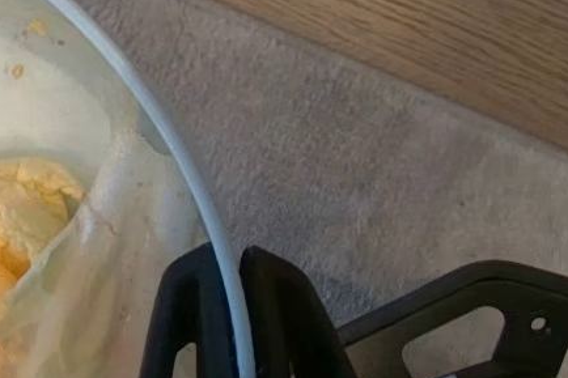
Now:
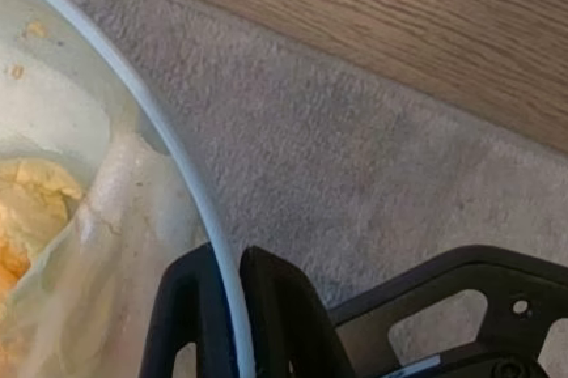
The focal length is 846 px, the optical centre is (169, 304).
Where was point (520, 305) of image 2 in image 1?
[537, 322]
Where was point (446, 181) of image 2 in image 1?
[447, 178]
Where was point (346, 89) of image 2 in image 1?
[346, 85]
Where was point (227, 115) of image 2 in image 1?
[224, 111]
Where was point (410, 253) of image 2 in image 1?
[410, 251]
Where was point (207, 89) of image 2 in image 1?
[204, 84]
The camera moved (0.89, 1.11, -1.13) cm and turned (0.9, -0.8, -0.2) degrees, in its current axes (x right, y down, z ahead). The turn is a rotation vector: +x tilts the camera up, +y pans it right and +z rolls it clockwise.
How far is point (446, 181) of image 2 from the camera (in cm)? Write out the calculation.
Same point in image 1: (447, 178)
Lens distortion: small
Corrected for the turn = (447, 178) rotated by (-0.9, 0.8, 0.2) degrees = (460, 192)
Disparity in x = 460 − 446 = 14 px
Pixels from centre = 460 − 169 = 291 px
Depth = (focal length × move right − pixels from centre × move ahead) ÷ disparity = (846 × 0.89 − 291 × (-1.13)) ÷ 14 = (752.94 − (-328.83)) ÷ 14 = 1081.77 ÷ 14 = 77.3 cm
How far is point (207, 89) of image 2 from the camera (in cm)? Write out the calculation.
Same point in image 1: (204, 84)
Lens distortion: small
Corrected for the turn = (204, 84) rotated by (-0.9, 0.8, 0.2) degrees = (216, 98)
Disparity in x = 216 − 207 = 9 px, too small to triangulate
Depth ≈ 76.8 cm
